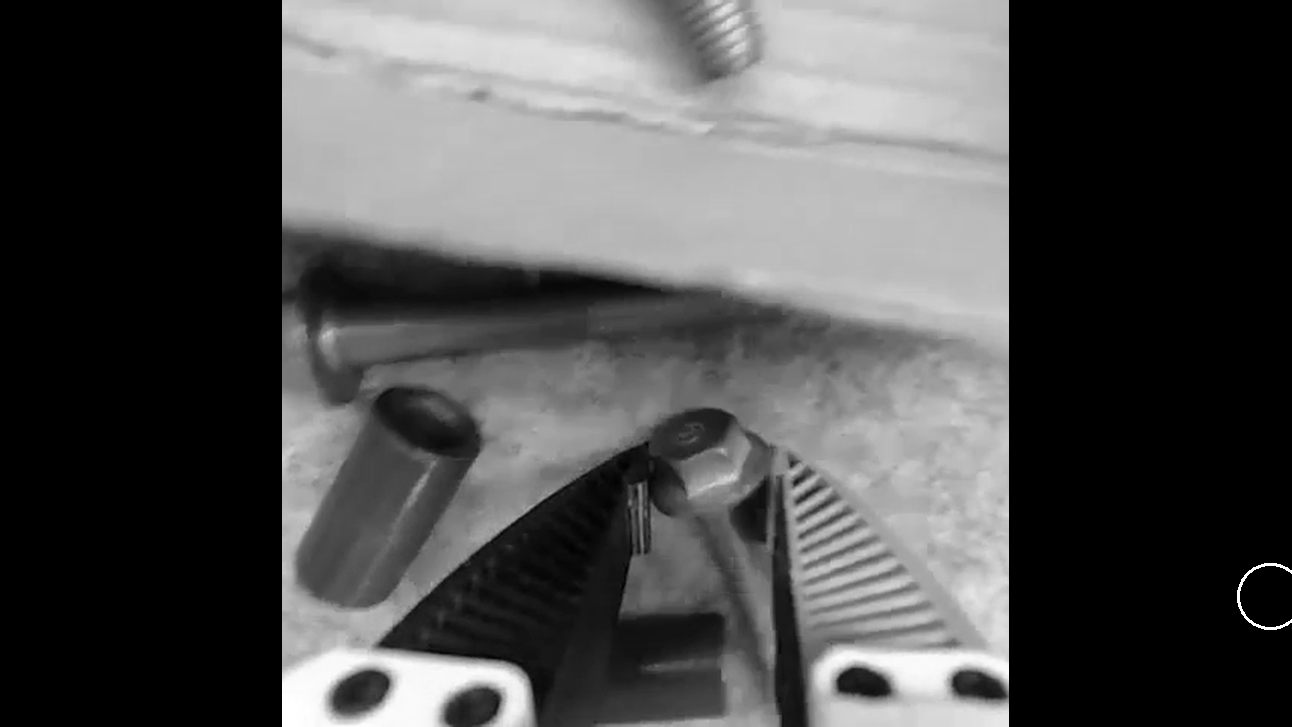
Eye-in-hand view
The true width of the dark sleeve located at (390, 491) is 0.018 metres.
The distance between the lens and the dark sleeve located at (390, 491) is 0.113 metres.
